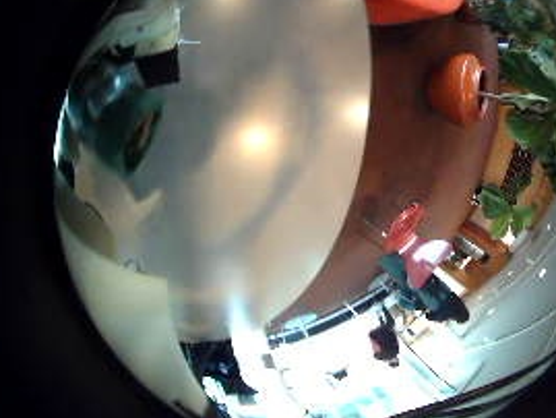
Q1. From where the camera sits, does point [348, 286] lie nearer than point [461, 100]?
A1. no

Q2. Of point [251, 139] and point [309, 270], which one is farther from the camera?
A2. point [309, 270]

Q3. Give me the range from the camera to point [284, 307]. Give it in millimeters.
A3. 258 millimetres

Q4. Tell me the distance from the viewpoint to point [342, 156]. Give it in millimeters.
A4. 122 millimetres

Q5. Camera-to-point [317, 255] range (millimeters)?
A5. 193 millimetres

